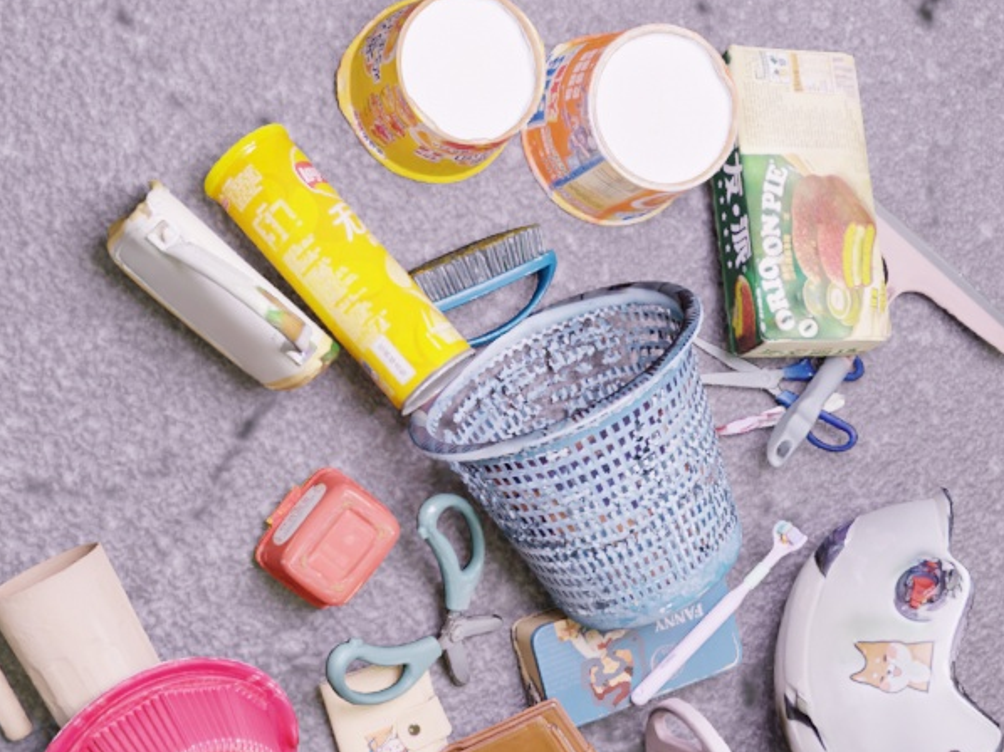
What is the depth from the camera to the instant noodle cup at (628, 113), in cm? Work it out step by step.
Edge pixels: (521, 132), (737, 132)
Real size across the view ≈ 16.3 cm
Size in the image = 737 − 521 = 216 px
Focal length ≈ 1540 px
Distance from the camera = focal length × real size / size in the image = 1540 × 16.3 / 216 = 116.2 cm
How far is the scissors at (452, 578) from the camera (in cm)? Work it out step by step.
Edge pixels: (468, 501), (344, 700)
Real size across the view ≈ 17.2 cm
Size in the image = √((468 − 344)² + (700 − 501)²) = 234 px
Distance from the camera = focal length × real size / size in the image = 1540 × 17.2 / 234 = 113.2 cm
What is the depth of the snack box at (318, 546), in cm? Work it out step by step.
Edge pixels: (364, 488), (286, 587)
Real size across the view ≈ 9.1 cm
Size in the image = √((364 − 286)² + (587 − 488)²) = 126 px
Distance from the camera = focal length × real size / size in the image = 1540 × 9.1 / 126 = 111.2 cm
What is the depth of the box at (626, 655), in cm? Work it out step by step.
Edge pixels: (523, 680), (737, 623)
Real size across the view ≈ 17.5 cm
Size in the image = √((737 − 523)² + (680 − 623)²) = 221 px
Distance from the camera = focal length × real size / size in the image = 1540 × 17.5 / 221 = 121.9 cm
